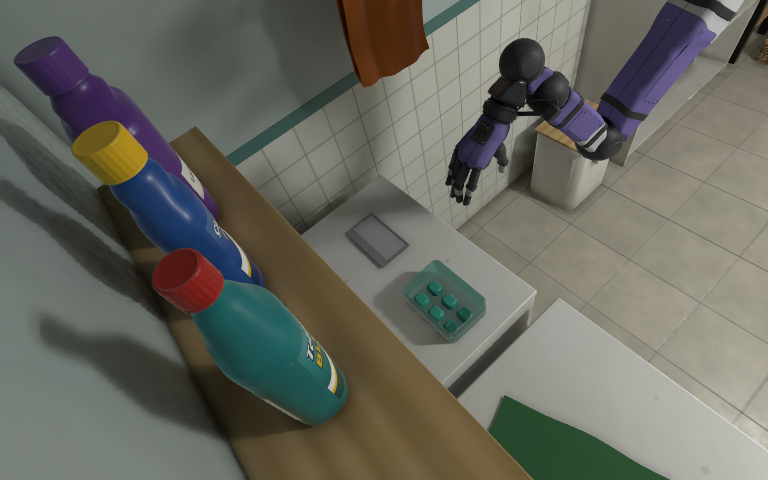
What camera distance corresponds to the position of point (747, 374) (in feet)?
5.053

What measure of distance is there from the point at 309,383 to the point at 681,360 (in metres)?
1.772

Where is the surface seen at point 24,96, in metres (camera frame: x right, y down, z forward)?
(-0.654, -0.261, 0.754)

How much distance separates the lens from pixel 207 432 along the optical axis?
436 millimetres

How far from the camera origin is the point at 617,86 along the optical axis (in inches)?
33.31

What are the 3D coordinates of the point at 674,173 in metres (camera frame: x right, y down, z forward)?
(1.472, -0.337, 2.099)

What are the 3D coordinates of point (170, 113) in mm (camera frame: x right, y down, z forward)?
(-480, -285, 932)

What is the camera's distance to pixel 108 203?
744 millimetres

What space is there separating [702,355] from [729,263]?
46.7cm

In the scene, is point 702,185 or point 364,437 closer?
point 364,437

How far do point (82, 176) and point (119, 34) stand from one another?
0.282 meters

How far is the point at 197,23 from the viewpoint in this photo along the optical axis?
86.6 centimetres

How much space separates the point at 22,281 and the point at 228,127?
78.1 cm

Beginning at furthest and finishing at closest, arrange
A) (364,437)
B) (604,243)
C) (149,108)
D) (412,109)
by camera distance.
(604,243) → (412,109) → (149,108) → (364,437)

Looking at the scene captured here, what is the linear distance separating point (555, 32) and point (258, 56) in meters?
1.329

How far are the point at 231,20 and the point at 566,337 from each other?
101.1cm

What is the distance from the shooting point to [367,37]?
0.938 meters

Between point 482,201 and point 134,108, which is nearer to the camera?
point 134,108

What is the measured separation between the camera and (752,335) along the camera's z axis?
161.1cm

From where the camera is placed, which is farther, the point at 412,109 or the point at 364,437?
the point at 412,109

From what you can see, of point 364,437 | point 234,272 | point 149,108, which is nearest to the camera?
point 364,437

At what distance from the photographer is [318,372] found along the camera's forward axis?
379 millimetres

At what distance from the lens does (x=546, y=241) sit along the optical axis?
6.637ft
